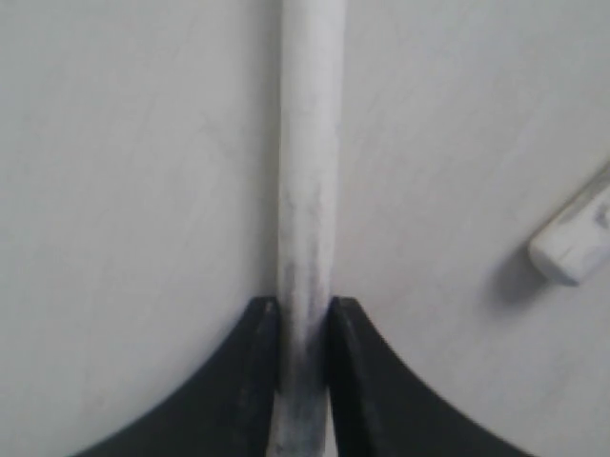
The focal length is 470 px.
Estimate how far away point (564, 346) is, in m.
0.129
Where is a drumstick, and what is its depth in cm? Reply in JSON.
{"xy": [312, 23], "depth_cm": 10.9}
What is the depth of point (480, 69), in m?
0.115
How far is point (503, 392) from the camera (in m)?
0.132
